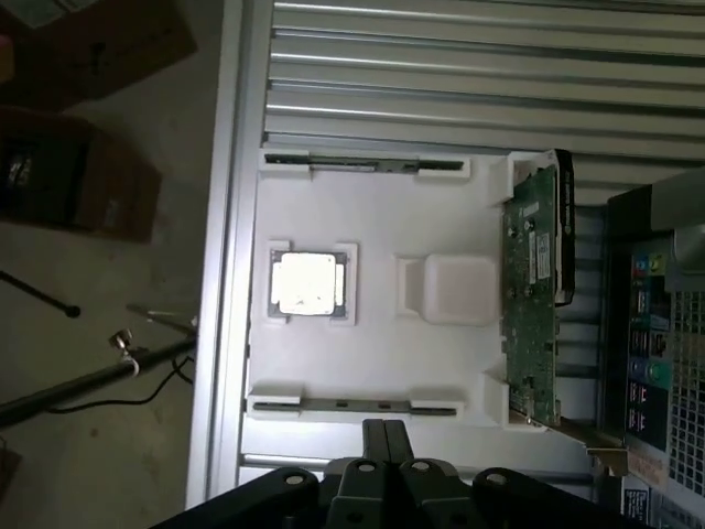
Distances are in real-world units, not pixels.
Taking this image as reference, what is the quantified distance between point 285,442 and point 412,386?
0.333 ft

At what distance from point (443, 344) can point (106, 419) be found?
1.17m

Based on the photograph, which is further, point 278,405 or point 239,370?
point 239,370

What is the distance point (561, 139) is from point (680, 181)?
0.325ft

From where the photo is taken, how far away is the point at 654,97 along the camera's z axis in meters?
0.33

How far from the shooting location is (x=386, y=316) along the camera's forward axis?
12.18 inches

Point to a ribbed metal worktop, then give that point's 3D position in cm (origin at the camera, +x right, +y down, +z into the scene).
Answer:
(442,66), at (6.9, -15.4, 32.8)

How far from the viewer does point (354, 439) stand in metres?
0.32

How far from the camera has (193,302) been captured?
3.836ft

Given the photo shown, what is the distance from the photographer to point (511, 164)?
0.916 feet

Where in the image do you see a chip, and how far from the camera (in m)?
[308, 283], 0.298 m

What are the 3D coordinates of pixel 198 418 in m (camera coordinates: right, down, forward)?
(-0.112, 0.109, 0.316)

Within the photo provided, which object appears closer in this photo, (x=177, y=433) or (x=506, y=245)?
(x=506, y=245)

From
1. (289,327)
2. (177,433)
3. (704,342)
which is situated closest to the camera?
(704,342)

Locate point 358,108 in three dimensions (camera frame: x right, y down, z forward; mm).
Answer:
(5, -122, 327)

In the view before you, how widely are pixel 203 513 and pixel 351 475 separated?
3.4 cm

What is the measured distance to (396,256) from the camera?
0.31 metres

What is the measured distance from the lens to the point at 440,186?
1.029 ft

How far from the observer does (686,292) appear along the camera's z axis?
0.826 feet
